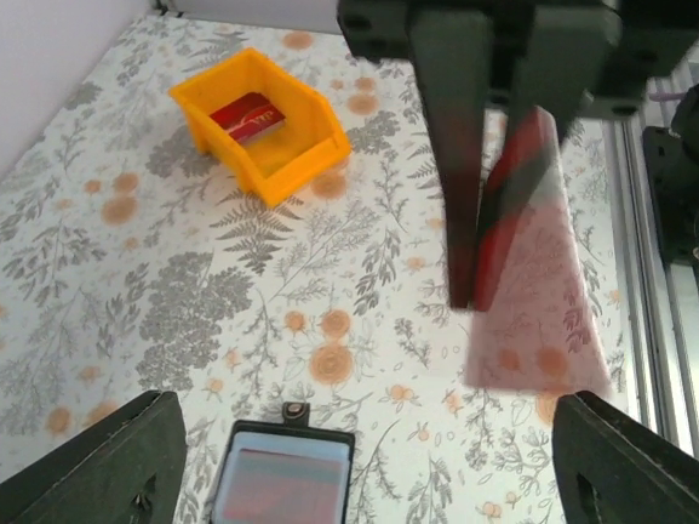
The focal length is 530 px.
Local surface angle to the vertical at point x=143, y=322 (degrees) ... 90°
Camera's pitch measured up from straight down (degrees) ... 33°
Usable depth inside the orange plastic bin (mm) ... 75 mm
